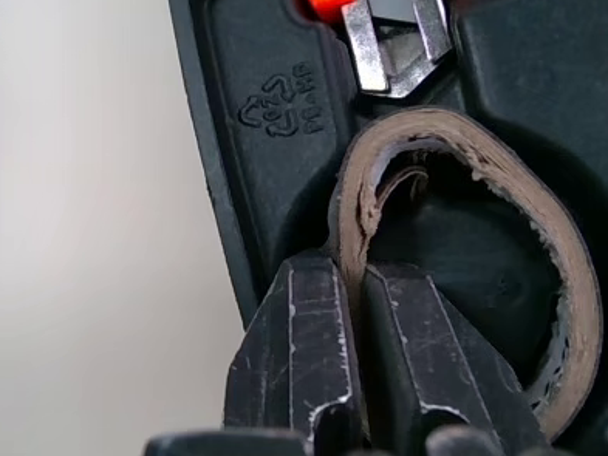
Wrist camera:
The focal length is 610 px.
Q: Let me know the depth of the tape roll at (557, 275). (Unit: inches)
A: 3.8in
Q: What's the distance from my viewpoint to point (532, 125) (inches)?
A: 4.1in
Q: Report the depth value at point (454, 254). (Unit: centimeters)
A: 10.2cm
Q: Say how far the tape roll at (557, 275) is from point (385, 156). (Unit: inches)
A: 1.3in
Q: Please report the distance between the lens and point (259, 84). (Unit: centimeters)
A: 11.8cm
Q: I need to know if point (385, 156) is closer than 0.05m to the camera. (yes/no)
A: no
